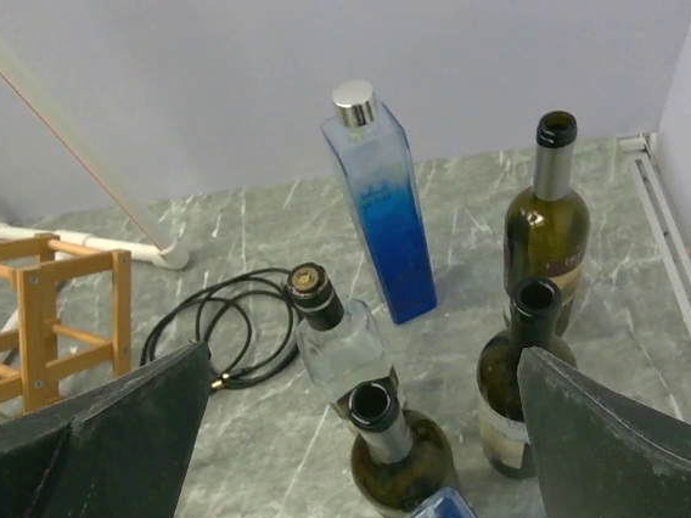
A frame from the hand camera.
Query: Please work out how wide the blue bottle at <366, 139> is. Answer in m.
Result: about 0.061m
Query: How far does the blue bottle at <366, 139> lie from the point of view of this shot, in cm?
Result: about 42.5cm
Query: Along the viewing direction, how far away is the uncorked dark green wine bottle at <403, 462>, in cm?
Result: about 34.4cm
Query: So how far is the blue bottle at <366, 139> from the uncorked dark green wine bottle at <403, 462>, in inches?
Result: about 9.8in
